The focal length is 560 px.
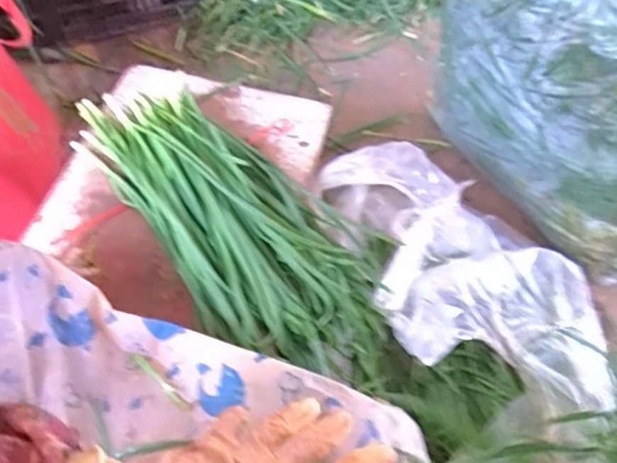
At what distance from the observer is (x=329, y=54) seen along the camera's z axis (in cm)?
122.2

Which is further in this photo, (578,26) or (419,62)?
(419,62)

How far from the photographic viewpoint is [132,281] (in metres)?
0.651

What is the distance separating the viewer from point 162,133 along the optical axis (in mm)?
675

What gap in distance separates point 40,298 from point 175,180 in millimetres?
206

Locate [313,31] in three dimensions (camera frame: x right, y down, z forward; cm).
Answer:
(1.2, -43.9, 122.7)

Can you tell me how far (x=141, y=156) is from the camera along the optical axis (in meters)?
0.661

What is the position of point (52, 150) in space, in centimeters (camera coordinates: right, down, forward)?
(-43.5, -13.8, 94.5)

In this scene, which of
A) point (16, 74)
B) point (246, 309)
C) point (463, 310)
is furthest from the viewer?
point (16, 74)

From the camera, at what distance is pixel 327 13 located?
1.240 m

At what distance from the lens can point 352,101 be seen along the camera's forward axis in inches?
48.26

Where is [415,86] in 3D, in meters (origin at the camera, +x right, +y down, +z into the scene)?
(0.232, -0.313, 1.205)

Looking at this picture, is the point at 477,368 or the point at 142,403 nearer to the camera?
the point at 142,403

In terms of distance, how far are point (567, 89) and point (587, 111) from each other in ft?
0.130

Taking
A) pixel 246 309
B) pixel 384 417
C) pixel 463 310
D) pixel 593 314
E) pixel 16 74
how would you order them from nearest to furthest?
1. pixel 384 417
2. pixel 246 309
3. pixel 463 310
4. pixel 593 314
5. pixel 16 74

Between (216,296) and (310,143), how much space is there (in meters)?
0.265

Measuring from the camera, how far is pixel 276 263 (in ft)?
2.069

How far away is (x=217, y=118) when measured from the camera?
785 mm

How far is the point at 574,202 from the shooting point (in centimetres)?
84.2

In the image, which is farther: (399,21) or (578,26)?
(399,21)

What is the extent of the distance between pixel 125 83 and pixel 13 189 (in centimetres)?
24.0

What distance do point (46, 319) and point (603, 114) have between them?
69.7cm

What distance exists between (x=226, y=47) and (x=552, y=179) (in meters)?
0.712
